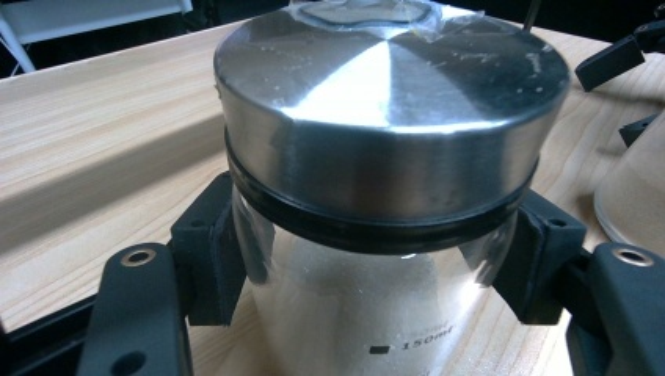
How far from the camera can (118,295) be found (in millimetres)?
61

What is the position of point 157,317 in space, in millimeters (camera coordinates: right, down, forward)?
(-29, 21, 56)

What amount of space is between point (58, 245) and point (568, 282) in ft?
0.81

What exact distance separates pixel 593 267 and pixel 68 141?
0.35 metres

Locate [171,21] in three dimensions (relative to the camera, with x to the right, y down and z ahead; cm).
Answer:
(-90.3, -93.9, 189.5)

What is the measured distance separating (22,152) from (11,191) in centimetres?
5.2

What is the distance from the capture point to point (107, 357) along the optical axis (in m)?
0.05

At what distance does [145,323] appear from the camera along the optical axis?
0.06m

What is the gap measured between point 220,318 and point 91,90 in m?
0.38

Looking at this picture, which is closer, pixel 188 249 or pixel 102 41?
pixel 188 249

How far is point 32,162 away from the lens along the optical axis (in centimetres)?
25.9

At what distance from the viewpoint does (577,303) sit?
71 millimetres

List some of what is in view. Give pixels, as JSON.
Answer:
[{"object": "lid", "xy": [391, 86]}]

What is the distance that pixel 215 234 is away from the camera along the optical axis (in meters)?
0.07

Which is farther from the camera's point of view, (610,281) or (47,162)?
(47,162)

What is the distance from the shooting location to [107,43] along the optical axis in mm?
1779

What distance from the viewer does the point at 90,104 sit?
32.8 cm

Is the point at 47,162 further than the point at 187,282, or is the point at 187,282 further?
the point at 47,162
